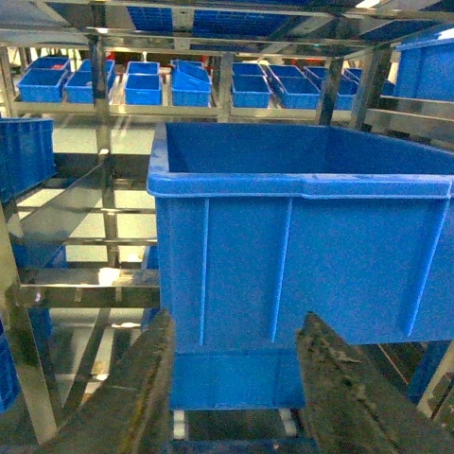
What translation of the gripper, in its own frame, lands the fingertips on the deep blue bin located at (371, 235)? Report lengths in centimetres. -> right by 13.4cm / down by 9.1cm / forward by 20.2cm
